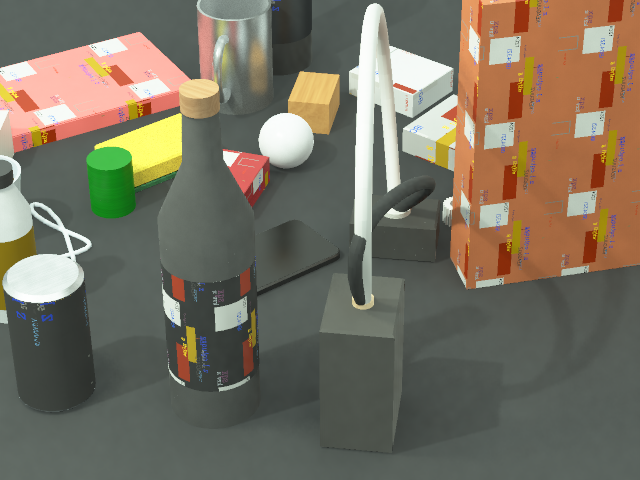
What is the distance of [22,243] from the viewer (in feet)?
4.73

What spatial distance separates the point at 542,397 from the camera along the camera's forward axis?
1390 millimetres

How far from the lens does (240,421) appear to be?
136.4 centimetres

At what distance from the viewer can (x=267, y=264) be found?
1.54m

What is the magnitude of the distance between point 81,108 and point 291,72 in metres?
0.25

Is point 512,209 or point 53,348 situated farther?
point 512,209

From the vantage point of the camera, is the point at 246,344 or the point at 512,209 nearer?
the point at 246,344

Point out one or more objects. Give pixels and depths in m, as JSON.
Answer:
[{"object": "block", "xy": [316, 100], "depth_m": 1.738}, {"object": "book", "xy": [87, 89], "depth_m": 1.796}]

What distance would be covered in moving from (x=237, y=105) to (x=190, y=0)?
0.29 m

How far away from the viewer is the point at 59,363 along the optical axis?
134.6cm

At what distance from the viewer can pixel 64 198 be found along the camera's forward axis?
5.415 feet

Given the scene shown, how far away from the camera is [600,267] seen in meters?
1.54

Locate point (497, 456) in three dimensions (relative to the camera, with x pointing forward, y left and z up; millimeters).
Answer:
(1330, -144, -176)

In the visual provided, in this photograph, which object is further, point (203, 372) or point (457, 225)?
point (457, 225)

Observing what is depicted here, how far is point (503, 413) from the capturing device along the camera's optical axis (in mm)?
1373

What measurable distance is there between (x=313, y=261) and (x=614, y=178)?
0.29 meters

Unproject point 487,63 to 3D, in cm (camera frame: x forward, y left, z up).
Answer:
(138.5, -14.2, 14.9)

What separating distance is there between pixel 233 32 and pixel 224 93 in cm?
7.0
